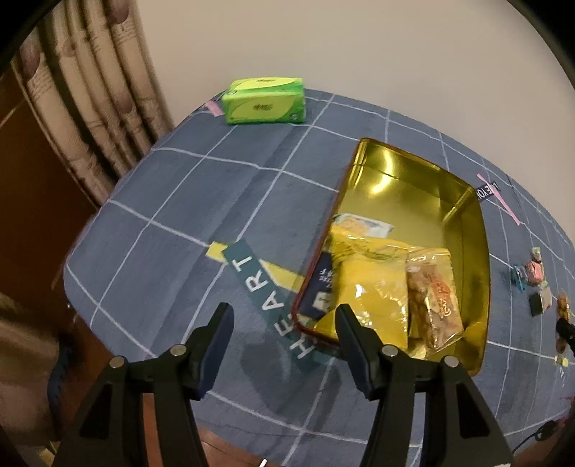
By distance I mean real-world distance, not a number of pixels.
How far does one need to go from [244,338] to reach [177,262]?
0.347ft

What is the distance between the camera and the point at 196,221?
0.773ft

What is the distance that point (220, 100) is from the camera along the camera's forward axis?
15.38 inches

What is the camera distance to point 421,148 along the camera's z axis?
309 millimetres

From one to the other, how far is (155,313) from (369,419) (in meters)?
0.222

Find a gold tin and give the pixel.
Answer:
(478, 252)

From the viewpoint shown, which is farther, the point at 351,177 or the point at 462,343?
the point at 351,177

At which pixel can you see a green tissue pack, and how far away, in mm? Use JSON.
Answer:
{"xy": [264, 101], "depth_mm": 292}

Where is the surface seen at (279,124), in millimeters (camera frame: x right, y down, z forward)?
(-7, -207, 329)

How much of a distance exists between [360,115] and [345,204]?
9.67 inches

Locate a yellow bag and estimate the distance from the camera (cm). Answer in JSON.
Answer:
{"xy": [370, 284], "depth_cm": 14.6}

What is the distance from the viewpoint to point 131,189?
0.269 metres

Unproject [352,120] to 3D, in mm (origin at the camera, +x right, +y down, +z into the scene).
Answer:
(126, -231, 339)

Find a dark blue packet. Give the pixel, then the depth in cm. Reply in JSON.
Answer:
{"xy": [322, 287], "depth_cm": 17.1}

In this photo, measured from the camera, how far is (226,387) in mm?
154

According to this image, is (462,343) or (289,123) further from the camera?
(289,123)

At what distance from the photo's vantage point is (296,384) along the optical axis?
0.157 metres

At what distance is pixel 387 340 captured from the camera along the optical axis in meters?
0.137

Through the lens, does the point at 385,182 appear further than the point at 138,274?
Yes

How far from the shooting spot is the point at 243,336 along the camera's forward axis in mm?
177

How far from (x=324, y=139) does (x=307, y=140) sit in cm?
2.6
